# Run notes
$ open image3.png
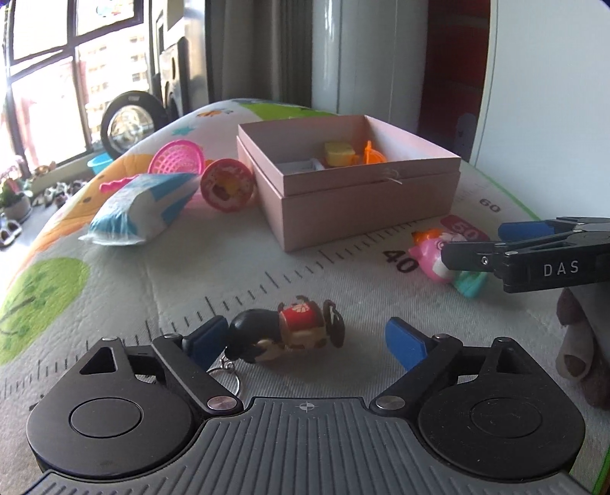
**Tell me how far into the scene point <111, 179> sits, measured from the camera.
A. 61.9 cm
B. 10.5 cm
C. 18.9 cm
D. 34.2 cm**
D

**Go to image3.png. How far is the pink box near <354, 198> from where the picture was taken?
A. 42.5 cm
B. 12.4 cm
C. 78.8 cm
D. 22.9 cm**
D

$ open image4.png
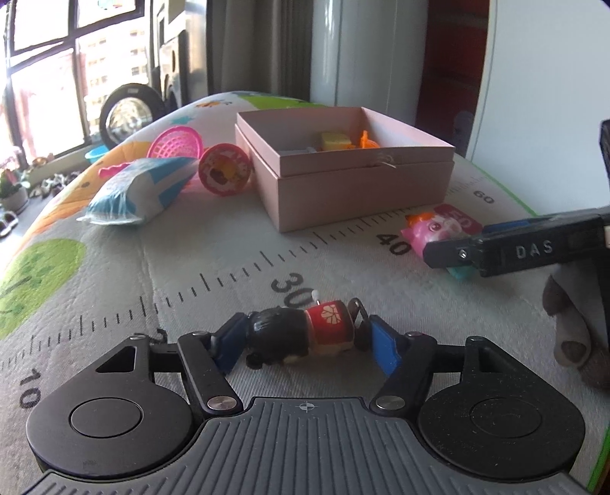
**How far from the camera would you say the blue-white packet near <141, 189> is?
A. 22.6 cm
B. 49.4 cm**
A

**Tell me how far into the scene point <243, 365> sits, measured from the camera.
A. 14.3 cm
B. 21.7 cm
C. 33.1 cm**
A

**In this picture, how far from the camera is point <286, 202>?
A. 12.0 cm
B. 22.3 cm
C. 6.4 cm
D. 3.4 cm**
B

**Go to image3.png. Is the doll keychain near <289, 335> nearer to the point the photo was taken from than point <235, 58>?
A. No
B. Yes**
B

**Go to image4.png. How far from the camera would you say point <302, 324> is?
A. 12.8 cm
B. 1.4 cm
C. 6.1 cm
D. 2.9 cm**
A

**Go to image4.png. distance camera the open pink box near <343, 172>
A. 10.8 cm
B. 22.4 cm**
B

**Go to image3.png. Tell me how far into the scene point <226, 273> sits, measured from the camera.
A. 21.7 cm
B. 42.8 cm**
A

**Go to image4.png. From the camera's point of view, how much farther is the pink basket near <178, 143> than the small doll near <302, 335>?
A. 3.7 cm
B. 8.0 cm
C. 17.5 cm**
C

